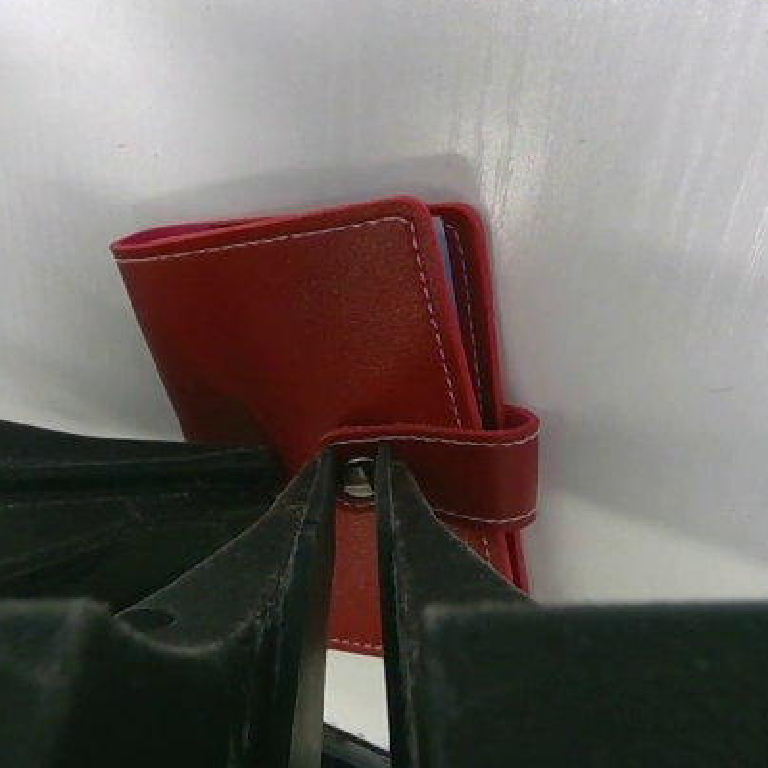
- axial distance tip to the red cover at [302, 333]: 21 mm.
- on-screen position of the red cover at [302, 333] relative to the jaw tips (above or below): Above.
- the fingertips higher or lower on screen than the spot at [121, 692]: Higher.
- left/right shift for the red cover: Left: 10 mm.
